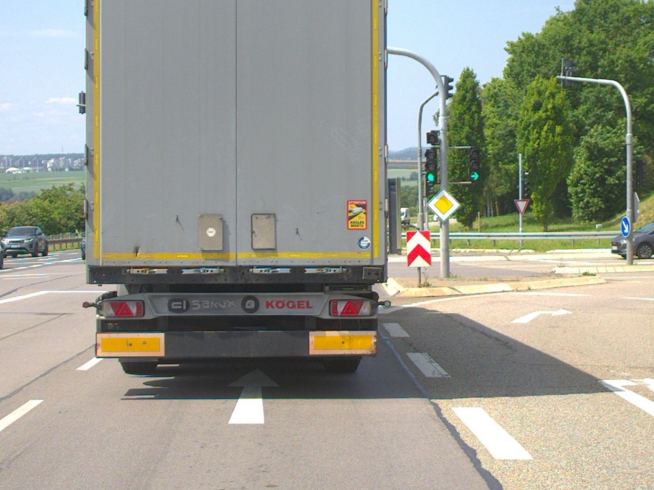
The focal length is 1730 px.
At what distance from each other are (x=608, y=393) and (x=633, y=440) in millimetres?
3310

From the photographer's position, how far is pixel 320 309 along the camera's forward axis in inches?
568

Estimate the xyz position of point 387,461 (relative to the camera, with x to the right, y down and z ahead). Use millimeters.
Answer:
(394, 1388, 11165)

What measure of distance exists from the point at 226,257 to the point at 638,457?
413 cm

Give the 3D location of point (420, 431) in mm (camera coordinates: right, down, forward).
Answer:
(729, 1454, 13607)

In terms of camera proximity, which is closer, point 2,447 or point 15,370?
point 2,447

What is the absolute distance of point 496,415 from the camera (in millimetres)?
13914

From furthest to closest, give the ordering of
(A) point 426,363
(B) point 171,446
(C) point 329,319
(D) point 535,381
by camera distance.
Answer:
1. (A) point 426,363
2. (D) point 535,381
3. (C) point 329,319
4. (B) point 171,446

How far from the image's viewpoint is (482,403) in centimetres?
1479

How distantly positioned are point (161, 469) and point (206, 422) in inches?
105

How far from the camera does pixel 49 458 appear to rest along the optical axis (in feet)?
36.8

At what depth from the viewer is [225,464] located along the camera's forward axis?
11021 mm

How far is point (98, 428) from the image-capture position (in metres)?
12.8

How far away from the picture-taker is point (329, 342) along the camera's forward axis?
558 inches

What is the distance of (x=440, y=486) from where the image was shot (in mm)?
10166

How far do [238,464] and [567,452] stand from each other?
2.24 m

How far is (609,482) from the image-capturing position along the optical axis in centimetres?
1037

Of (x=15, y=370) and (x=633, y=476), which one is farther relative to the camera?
(x=15, y=370)

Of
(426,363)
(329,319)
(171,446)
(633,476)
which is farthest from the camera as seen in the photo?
(426,363)

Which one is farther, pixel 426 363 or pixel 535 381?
pixel 426 363

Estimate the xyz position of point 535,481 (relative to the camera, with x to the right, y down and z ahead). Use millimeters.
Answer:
(1252, 1407, 10397)

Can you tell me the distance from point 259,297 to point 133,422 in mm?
4181

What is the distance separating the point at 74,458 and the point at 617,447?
372 centimetres
